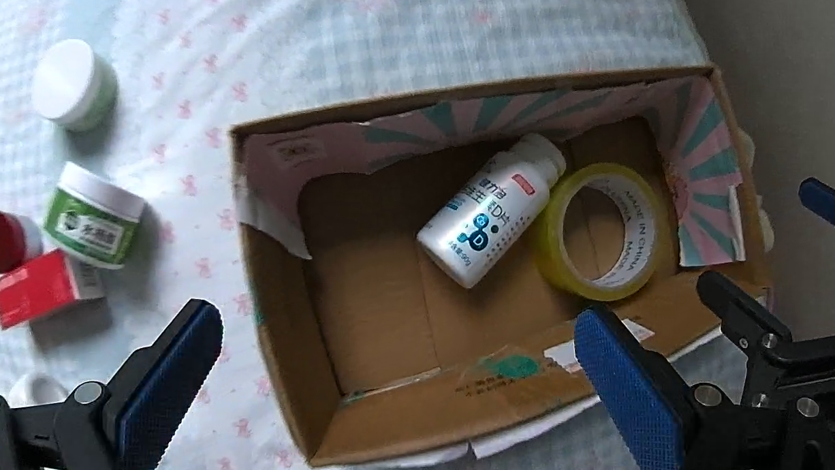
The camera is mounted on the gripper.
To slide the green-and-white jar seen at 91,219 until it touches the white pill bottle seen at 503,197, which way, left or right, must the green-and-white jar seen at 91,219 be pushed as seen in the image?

right

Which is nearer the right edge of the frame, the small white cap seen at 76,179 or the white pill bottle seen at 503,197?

the white pill bottle

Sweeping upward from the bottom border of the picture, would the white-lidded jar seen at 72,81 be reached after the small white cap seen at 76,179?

yes

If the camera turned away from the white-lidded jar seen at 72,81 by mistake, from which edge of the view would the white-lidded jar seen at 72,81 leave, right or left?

left

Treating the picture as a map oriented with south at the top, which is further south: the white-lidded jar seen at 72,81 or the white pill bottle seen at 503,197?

the white-lidded jar

